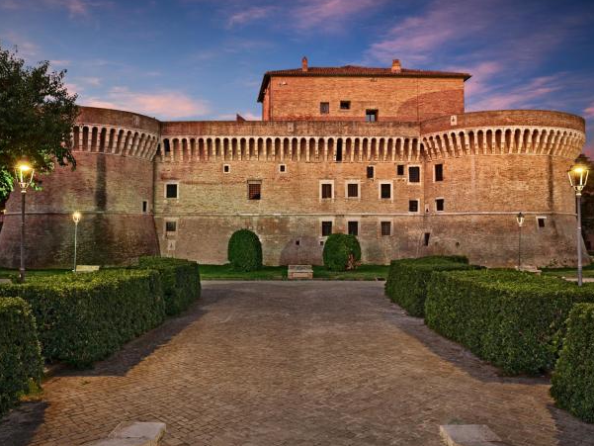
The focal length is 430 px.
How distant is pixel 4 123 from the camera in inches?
484

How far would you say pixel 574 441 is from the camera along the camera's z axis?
5655 millimetres

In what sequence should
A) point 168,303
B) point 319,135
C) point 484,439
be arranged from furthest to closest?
point 319,135, point 168,303, point 484,439

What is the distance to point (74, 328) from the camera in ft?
26.9

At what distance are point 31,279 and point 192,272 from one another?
7.22 m

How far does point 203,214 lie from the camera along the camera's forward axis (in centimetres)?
3492

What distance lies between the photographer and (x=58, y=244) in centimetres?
2953

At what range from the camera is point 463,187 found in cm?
3413

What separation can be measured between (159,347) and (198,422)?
15.0ft

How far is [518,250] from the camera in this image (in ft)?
108

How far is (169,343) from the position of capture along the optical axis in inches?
415

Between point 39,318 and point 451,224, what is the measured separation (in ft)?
103

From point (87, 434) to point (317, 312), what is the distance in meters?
10.1

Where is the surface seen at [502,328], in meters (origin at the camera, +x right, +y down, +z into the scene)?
(4.07, 2.10, 8.61)

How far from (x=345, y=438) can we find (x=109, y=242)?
28.6 metres

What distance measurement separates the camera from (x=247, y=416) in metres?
6.23

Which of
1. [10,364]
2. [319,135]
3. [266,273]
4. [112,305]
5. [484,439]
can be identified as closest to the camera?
[484,439]

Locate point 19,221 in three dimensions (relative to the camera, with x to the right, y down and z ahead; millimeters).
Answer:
(-20460, -145, 30790)

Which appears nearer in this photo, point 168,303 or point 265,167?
point 168,303

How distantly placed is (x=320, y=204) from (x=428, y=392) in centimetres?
2834

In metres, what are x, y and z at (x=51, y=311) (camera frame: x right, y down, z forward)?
(-4.81, 1.72, 8.21)

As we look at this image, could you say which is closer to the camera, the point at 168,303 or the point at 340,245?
the point at 168,303

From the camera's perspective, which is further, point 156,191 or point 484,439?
point 156,191
